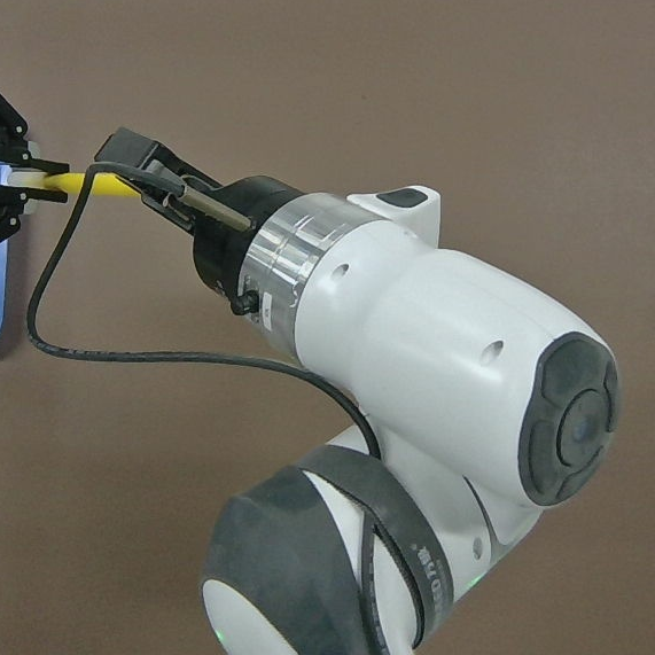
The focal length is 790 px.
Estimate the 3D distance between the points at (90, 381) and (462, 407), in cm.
64.7
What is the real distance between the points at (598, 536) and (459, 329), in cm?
63.5
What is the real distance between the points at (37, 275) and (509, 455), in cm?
70.0
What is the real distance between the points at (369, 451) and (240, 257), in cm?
12.0
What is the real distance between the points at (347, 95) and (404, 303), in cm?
60.4
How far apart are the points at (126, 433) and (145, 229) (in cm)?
22.3
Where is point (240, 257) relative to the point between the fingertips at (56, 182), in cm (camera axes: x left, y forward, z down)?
-17.0, -19.2, 5.3
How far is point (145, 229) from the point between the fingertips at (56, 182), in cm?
28.5
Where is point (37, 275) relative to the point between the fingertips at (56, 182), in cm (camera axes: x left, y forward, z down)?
12.4, 26.3, 8.2
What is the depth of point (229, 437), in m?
0.849
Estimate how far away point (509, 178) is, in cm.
89.5
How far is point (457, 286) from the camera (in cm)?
33.3
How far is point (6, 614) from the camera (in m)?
0.814
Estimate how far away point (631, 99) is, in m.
0.910
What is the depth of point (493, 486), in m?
0.319
